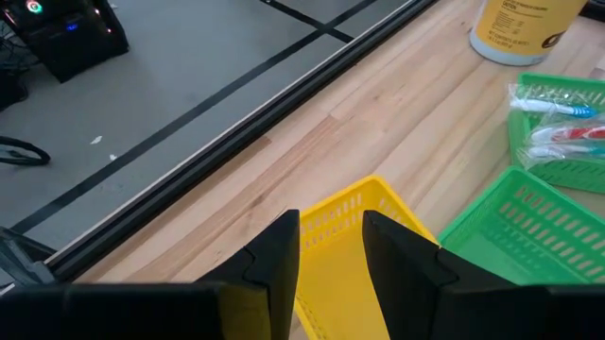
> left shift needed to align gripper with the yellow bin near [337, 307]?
no
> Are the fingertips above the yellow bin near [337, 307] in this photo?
Yes.
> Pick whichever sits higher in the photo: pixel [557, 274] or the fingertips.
The fingertips.
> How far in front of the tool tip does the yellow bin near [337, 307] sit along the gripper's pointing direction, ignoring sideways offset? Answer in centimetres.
Roughly 10.5 cm.
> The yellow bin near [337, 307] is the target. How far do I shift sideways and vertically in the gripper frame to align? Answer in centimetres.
1.6 cm to the right and 13.8 cm down.
